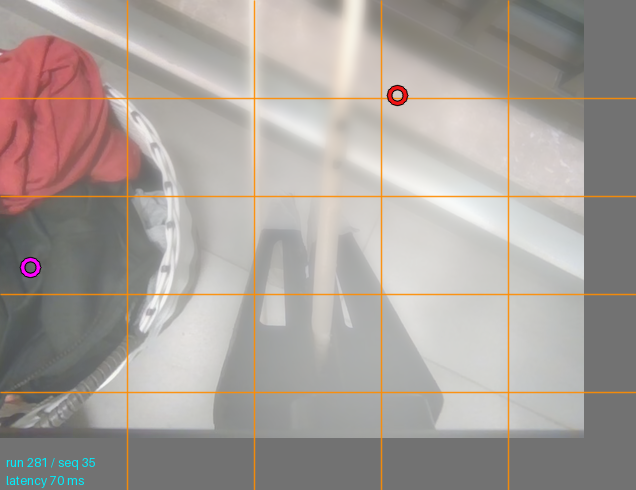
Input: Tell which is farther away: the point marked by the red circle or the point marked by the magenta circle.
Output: The point marked by the red circle
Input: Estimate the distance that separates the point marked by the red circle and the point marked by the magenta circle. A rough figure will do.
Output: 426 mm
